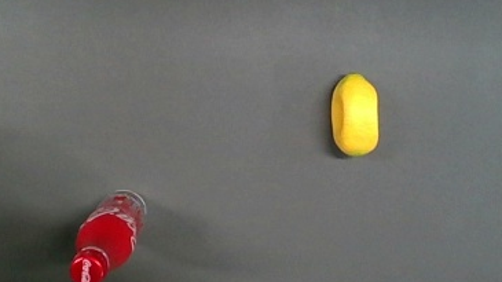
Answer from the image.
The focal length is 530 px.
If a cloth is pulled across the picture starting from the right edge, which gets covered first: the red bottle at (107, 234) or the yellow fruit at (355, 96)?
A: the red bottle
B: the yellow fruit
B
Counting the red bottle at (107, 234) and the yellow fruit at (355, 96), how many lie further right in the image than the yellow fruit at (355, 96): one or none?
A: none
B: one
A
